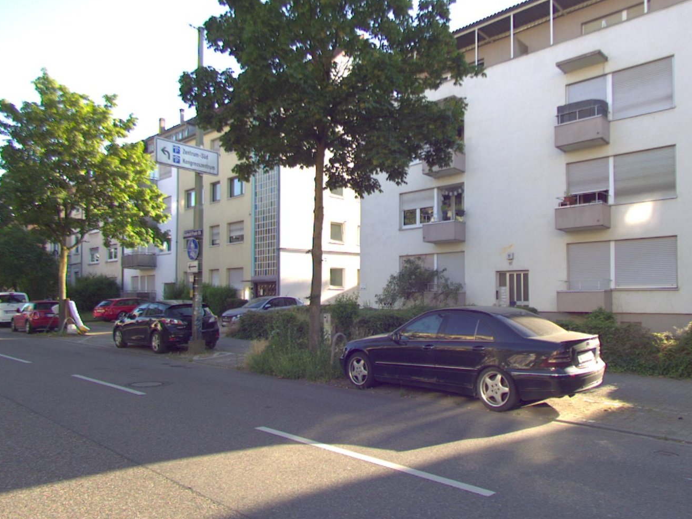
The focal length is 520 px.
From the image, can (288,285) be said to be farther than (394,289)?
Yes

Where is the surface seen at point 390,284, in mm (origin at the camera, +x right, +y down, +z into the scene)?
(2064, 1102, 24002)

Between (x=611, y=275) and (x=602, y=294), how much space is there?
3.36ft

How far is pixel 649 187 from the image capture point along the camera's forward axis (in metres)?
16.3

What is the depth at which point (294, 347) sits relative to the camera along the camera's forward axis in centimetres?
1105

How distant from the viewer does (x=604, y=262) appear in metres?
17.2

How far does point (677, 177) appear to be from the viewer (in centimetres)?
1561

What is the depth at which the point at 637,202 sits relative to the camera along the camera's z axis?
16.4m

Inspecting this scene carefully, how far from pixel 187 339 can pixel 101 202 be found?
12288 mm

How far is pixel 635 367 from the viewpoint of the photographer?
31.4ft

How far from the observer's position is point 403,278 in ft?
71.5

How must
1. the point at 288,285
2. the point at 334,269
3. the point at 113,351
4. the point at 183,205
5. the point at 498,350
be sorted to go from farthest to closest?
the point at 183,205 > the point at 334,269 > the point at 288,285 > the point at 113,351 > the point at 498,350

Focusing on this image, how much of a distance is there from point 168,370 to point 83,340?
35.2ft

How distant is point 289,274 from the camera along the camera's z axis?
29.5 meters

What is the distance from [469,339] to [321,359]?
3.84m

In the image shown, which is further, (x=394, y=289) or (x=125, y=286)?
(x=125, y=286)

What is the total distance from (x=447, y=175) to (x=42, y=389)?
17175mm

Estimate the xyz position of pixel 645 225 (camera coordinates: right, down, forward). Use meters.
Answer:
(9.69, -1.07, 16.17)

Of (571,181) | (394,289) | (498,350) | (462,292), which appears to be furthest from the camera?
(394,289)

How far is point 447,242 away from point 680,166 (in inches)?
355

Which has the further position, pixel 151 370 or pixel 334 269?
pixel 334 269

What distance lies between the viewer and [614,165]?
17111 millimetres

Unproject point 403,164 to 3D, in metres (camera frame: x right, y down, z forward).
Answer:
(0.96, -1.54, 8.72)
